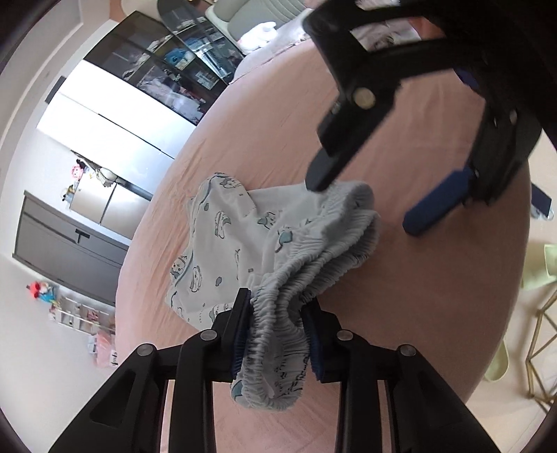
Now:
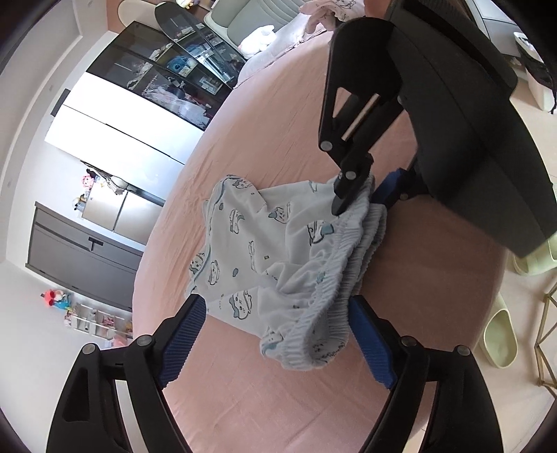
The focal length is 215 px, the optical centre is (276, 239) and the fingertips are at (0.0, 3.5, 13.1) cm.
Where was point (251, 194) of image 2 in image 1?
[239, 196]
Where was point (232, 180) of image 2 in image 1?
[220, 179]
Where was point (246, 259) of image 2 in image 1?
[231, 268]
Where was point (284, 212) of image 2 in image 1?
[276, 218]
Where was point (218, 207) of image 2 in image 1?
[203, 207]
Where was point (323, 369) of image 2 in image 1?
[311, 396]
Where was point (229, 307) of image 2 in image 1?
[209, 321]
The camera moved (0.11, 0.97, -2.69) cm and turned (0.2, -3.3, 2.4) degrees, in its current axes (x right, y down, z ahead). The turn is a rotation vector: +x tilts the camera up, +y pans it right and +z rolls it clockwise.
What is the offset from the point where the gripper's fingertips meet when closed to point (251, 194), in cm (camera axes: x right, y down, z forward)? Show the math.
Match in image 1: (239, 196)
Lens distortion: small
Corrected for the turn = (239, 196) rotated by (-0.2, 3.3, -2.4) degrees = (250, 198)
Disparity in y = 198 - 194 = 4 px, too small to triangulate
Depth by eye ≈ 29.0 cm
Right of the camera = (x - centre x) · depth / focal length = (251 - 276) · 29.0 / 215 = -3.4 cm
Down from the camera = (y - centre y) · depth / focal length = (194 - 239) · 29.0 / 215 = -6.1 cm
Offset = (right, down, depth) - fingertips = (-3.4, -6.1, 29.0) - (0.0, 3.5, 13.1) = (-3.4, -9.6, 15.9) cm
Between the fingers? no
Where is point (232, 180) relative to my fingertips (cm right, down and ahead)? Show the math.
Match in image 1: (220, 179)
Lens distortion: small
Corrected for the turn = (220, 179) rotated by (-0.2, 3.3, -2.4) degrees = (231, 183)
Disparity in y = 183 - 180 = 3 px, too small to triangulate
Depth by eye ≈ 33.2 cm
Right of the camera ≈ -7.1 cm
Down from the camera ≈ -9.4 cm
Offset = (right, down, depth) - fingertips = (-7.1, -9.4, 33.2) - (0.0, 3.5, 13.1) = (-7.1, -12.9, 20.1) cm
Between the fingers? no
